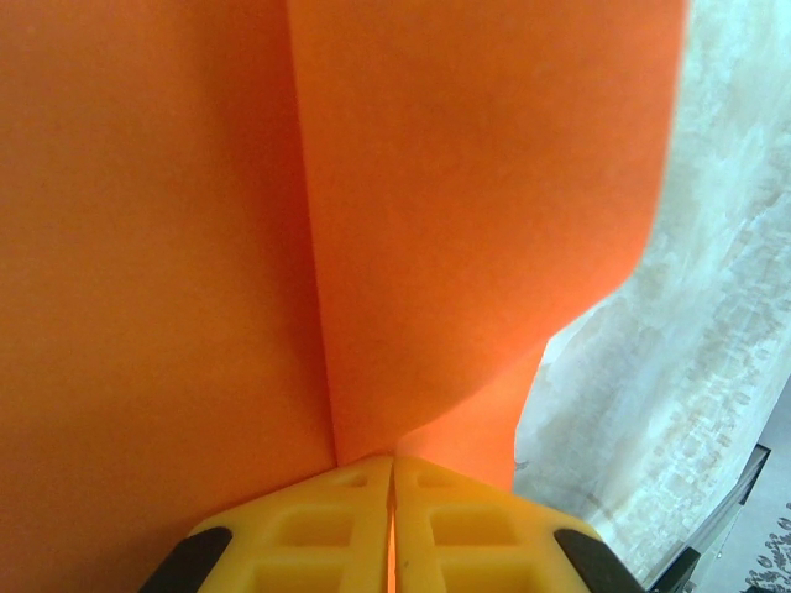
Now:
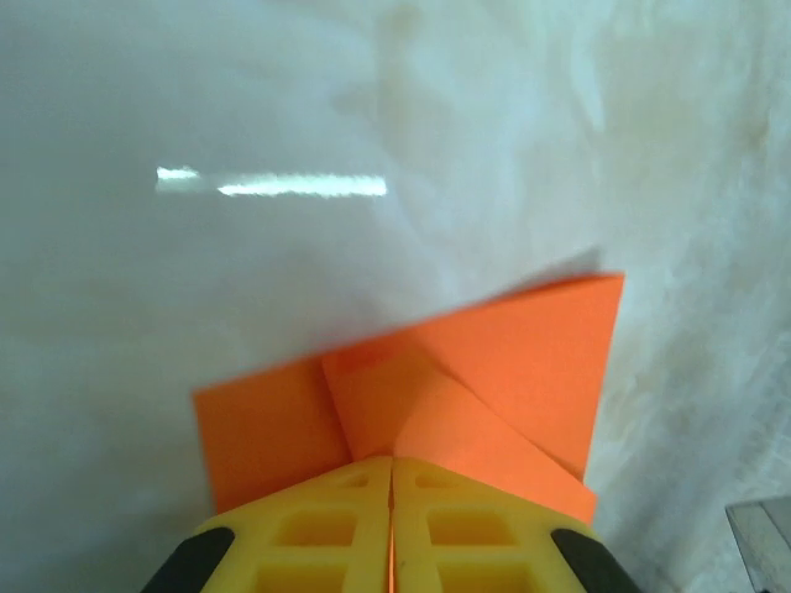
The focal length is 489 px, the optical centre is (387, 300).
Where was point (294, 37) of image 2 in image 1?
out of view
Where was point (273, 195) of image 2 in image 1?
out of view
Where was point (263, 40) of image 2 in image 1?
out of view
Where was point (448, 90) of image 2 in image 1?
out of view
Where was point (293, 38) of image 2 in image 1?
out of view
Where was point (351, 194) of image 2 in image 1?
out of view
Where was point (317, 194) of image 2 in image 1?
out of view
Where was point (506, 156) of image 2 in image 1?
out of view
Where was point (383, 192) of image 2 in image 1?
out of view
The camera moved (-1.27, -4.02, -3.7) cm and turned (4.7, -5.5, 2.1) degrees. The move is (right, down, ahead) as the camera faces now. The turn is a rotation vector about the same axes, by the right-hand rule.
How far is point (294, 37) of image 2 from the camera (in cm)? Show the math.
Match in image 1: out of view, so can't triangulate
Depth by eye: about 6.3 cm
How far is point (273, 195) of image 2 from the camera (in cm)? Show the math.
Match in image 1: out of view, so can't triangulate
Depth by eye: about 6.7 cm
